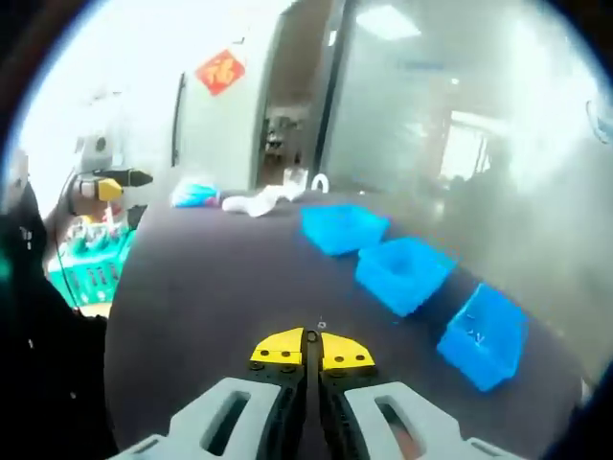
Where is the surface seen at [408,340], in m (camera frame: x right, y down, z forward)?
(0.117, 0.134, 0.217)

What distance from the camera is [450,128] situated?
404 mm

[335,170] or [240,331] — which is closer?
[240,331]

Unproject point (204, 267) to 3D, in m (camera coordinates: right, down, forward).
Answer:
(-0.175, 0.049, 0.278)

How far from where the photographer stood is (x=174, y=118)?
1.075m

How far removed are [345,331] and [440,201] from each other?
1.479ft

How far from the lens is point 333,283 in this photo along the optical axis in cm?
30.6

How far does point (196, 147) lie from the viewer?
4.292 ft

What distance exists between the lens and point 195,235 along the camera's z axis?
1.161ft

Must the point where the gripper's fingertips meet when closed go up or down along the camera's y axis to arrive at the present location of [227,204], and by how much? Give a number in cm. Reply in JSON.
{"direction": "up", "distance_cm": 13.3}

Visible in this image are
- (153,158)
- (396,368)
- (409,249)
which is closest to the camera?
(396,368)

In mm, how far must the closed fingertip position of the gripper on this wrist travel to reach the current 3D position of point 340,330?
116

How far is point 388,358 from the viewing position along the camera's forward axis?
7.55 inches

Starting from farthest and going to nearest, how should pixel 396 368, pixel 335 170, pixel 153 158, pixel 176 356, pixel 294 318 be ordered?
1. pixel 153 158
2. pixel 335 170
3. pixel 294 318
4. pixel 396 368
5. pixel 176 356

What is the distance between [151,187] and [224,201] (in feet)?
4.650

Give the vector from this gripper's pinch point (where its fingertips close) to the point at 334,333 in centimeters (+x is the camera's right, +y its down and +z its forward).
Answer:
(0.9, 6.0, 9.4)

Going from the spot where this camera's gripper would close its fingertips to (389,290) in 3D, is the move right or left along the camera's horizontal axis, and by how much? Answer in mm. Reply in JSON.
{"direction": "right", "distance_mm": 89}

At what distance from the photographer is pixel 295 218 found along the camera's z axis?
1.654 feet

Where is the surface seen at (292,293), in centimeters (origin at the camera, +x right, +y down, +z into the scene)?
(-3.4, 7.9, 27.1)

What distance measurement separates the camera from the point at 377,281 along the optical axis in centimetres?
28.1

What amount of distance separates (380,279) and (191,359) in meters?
0.261

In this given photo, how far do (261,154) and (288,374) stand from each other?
176.5 centimetres

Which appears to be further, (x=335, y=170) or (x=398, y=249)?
(x=335, y=170)

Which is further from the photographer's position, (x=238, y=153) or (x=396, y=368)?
(x=238, y=153)

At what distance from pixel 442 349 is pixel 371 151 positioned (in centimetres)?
63.4

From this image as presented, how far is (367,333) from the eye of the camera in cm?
22.6

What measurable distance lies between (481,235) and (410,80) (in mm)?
503
